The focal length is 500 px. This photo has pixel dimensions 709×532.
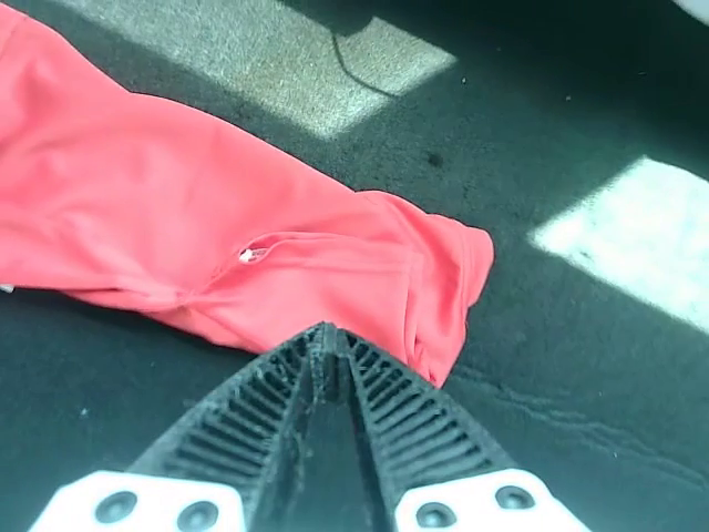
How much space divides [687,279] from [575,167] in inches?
4.17

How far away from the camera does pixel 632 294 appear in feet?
1.093

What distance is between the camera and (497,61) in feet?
1.106

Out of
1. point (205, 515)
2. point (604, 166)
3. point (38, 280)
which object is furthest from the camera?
point (604, 166)

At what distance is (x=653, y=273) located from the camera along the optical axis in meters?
0.336

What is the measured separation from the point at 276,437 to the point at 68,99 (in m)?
0.271

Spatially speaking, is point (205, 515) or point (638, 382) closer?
point (205, 515)

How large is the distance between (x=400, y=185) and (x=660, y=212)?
0.582 feet

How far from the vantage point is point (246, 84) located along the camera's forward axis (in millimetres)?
319

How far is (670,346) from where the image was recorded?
0.332 meters

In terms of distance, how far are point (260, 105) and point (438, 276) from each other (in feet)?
0.505

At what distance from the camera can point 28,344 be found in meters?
0.298

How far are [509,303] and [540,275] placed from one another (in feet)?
0.091

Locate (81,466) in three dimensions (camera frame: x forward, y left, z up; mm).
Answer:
(295, 156, -121)

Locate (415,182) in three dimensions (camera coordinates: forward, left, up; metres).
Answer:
(0.325, -0.044, 0.050)

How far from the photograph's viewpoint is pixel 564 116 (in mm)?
338

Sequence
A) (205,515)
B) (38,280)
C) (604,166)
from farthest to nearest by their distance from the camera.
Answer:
(604,166), (38,280), (205,515)

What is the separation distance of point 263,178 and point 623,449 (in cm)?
28.3

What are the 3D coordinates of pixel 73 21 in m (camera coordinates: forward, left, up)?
(0.315, 0.172, 0.148)

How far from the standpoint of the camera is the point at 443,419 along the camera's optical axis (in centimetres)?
9.4

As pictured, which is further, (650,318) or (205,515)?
(650,318)

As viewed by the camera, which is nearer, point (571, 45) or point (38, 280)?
point (38, 280)

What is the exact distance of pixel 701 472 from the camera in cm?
32.6
